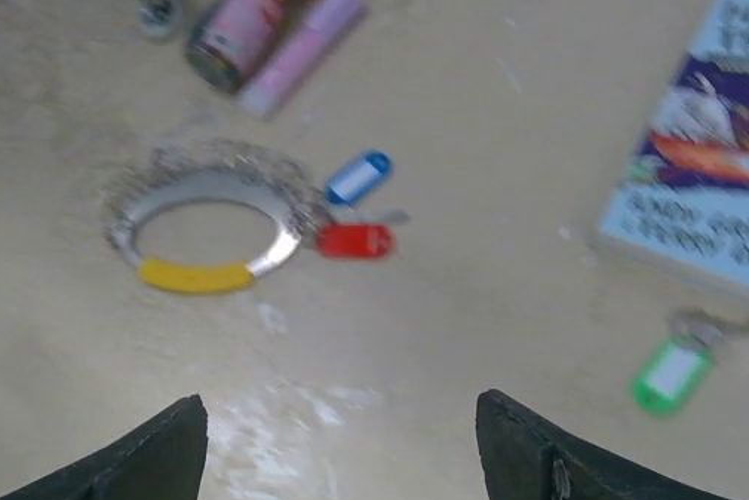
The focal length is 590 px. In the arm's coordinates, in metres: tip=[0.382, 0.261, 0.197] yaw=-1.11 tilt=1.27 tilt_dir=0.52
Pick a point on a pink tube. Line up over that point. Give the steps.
Pink tube: pixel (332, 18)
Spot straight below the gripper: (400, 487)
Gap right in the image ≈ -0.030 m
Gap up in the image ≈ 0.320 m
Image right, in the arm's axes = (cos(yaw), sin(yaw)) = (cos(-1.11), sin(-1.11)) = (0.445, -0.896)
Image up, in the arm's axes = (-sin(yaw), cos(yaw)) = (0.896, 0.445)
Move = gap right × image right + gap up × image up = -0.030 × (0.445, -0.896) + 0.320 × (0.896, 0.445) = (0.273, 0.169) m
New position = tip + move = (0.382, 0.261) + (0.273, 0.169) = (0.655, 0.430) m
Length of the move = √(0.273² + 0.169²) = 0.321 m
Already lined up (within 0.02 m)? 0.321 ≥ 0.02, so no
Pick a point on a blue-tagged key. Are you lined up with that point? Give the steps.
Blue-tagged key: pixel (373, 166)
Spot straight below the gripper: (400, 487)
Gap right in the image ≈ -0.007 m
Gap up in the image ≈ 0.200 m
Image right, in the arm's axes = (cos(yaw), sin(yaw)) = (cos(-1.11), sin(-1.11)) = (0.445, -0.896)
Image up, in the arm's axes = (-sin(yaw), cos(yaw)) = (0.896, 0.445)
Move = gap right × image right + gap up × image up = -0.007 × (0.445, -0.896) + 0.200 × (0.896, 0.445) = (0.176, 0.095) m
New position = tip + move = (0.382, 0.261) + (0.176, 0.095) = (0.558, 0.356) m
Length of the move = √(0.176² + 0.095²) = 0.200 m
Lined up (within 0.02 m)? 0.200 ≥ 0.02, so no
